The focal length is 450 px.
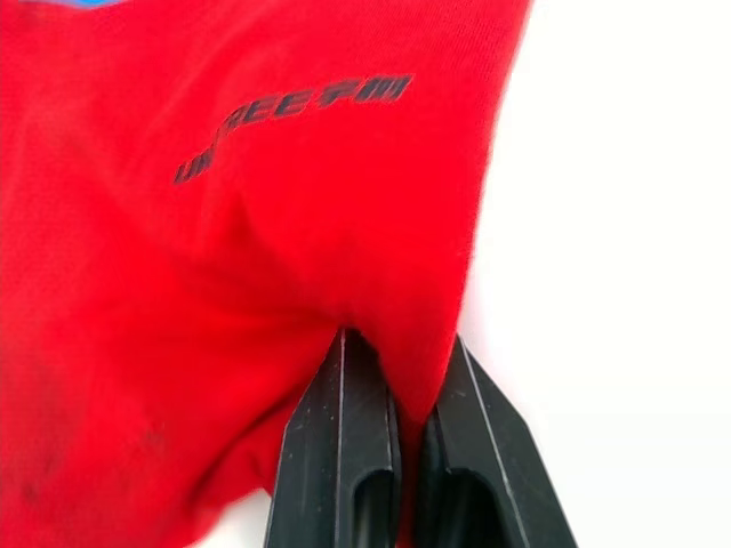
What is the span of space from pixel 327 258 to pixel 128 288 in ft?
0.23

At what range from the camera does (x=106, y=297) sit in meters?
0.12

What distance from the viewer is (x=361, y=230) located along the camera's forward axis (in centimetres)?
7.0

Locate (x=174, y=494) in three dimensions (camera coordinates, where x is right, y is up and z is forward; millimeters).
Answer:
(-44, -52, 101)

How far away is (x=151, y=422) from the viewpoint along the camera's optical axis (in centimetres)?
10.6

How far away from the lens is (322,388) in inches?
2.59

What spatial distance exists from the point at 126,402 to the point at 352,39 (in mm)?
99

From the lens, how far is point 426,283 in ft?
0.21

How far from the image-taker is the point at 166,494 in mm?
101

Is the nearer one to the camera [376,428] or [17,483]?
[376,428]

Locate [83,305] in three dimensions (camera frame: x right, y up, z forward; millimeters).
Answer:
(-76, -10, 118)

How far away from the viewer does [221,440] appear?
0.321 ft

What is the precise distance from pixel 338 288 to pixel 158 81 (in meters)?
0.10

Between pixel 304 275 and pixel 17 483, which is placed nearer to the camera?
pixel 304 275

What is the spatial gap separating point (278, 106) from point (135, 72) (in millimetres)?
75

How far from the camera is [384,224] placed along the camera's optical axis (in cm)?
6.8

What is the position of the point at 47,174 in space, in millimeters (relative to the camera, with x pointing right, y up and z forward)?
(-97, 28, 134)

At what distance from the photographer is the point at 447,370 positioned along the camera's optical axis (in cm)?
6.5

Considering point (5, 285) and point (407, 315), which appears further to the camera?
point (5, 285)
